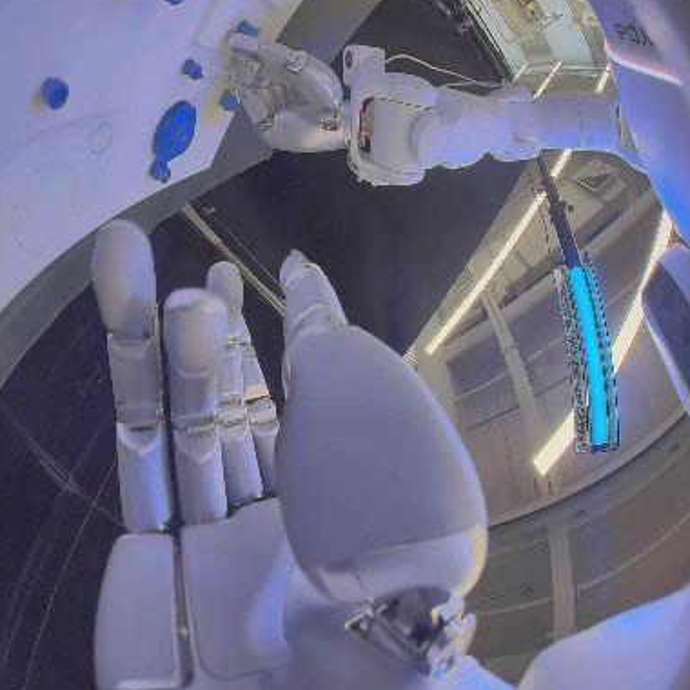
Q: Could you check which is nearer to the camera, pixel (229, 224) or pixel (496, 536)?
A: pixel (229, 224)
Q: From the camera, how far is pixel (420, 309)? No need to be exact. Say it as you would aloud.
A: one hundred forty-four centimetres
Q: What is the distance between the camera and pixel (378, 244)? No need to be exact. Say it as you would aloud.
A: one hundred sixteen centimetres
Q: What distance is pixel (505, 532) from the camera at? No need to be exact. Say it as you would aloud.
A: one hundred thirty-nine centimetres
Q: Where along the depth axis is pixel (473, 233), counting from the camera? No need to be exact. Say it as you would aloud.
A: one hundred thirty-one centimetres
